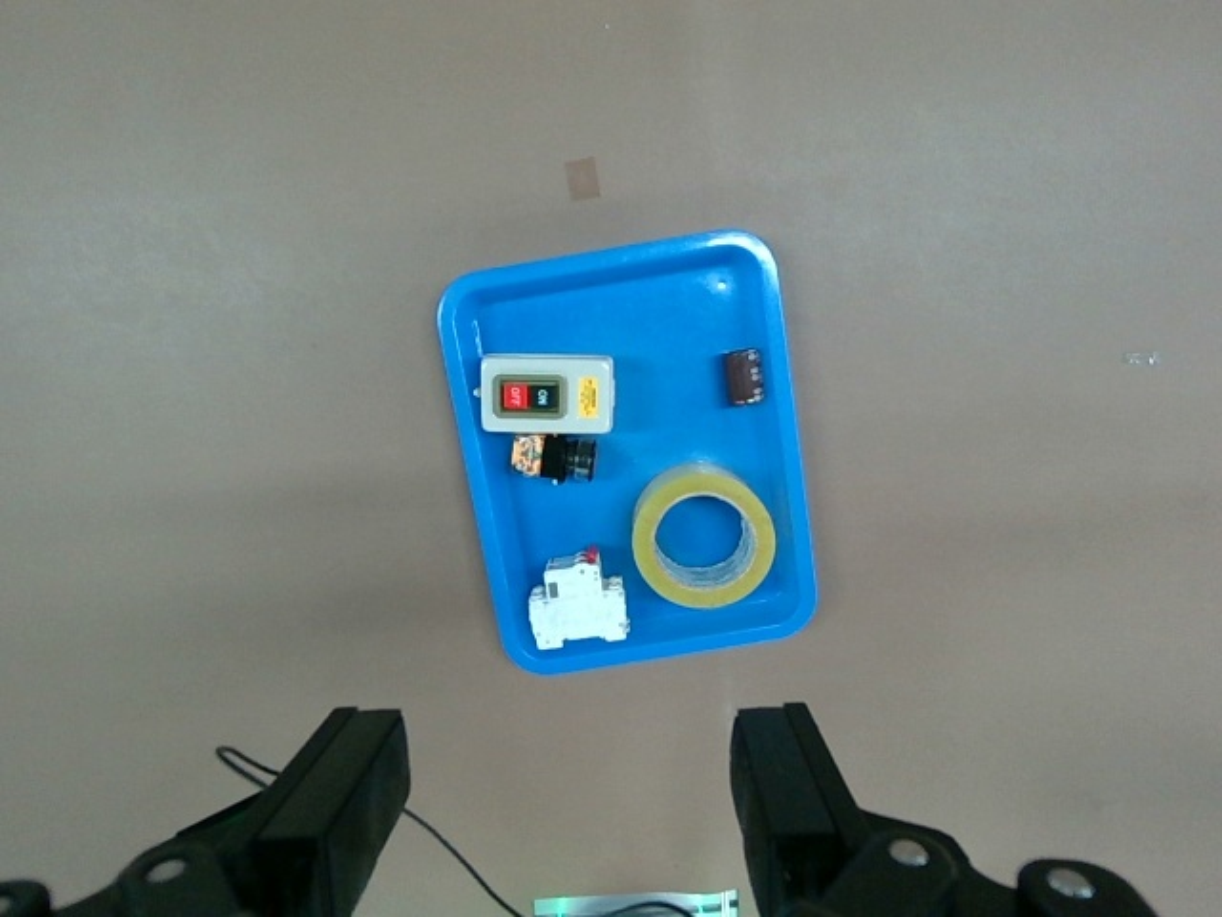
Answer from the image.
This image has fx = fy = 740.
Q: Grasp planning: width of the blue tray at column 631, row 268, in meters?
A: About 0.267 meters, judging by the image.
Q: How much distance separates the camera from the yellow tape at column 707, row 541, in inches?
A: 25.0 inches.
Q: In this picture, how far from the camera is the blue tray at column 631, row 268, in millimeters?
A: Its depth is about 578 millimeters.
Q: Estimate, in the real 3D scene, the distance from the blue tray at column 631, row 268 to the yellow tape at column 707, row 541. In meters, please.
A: Straight line: 0.235 meters.
